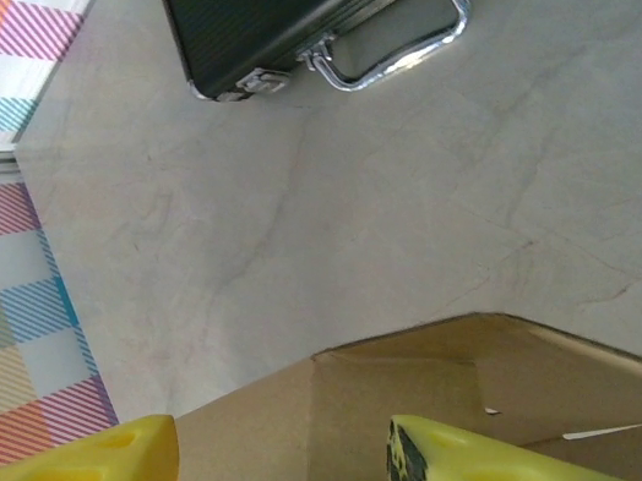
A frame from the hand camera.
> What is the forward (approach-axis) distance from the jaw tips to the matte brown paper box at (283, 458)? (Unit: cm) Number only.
1.3
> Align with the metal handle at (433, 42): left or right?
right
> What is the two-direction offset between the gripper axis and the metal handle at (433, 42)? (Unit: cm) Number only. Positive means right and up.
(9.7, 6.2)
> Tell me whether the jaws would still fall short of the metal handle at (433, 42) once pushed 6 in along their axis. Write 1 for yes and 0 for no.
1
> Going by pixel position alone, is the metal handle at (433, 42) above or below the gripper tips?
above
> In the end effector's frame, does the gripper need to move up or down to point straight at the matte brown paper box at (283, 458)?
down
